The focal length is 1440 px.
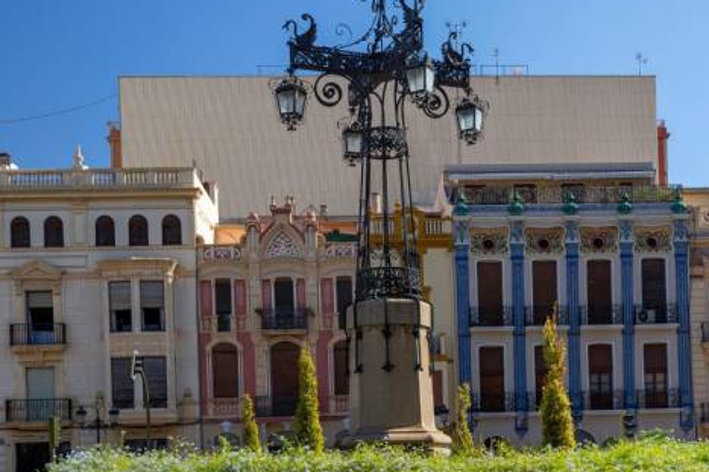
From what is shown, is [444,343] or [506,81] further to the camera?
[506,81]

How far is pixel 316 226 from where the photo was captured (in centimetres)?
5599

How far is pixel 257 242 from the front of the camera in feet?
183

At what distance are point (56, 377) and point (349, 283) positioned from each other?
38.6 ft

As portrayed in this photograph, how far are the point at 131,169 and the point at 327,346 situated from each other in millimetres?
10134

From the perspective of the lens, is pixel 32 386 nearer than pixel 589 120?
Yes

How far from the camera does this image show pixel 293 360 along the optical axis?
55.9 meters

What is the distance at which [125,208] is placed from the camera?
5531cm

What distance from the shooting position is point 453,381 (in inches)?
2189

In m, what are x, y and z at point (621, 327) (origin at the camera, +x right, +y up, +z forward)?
(10.35, -3.53, 55.47)

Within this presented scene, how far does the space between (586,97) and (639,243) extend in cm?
1232

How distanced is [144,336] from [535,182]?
16623 millimetres

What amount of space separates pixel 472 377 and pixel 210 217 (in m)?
13.0

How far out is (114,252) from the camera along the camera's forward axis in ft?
181

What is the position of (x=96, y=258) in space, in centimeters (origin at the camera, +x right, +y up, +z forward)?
(-985, -87, 5522)

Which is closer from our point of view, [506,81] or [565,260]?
[565,260]

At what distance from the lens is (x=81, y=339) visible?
55.2 metres

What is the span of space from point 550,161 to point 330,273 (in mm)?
14213

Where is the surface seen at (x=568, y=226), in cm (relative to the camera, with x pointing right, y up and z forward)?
(831, 36, 5573)

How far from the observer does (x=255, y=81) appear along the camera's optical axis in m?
65.2

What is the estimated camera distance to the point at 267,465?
2098cm
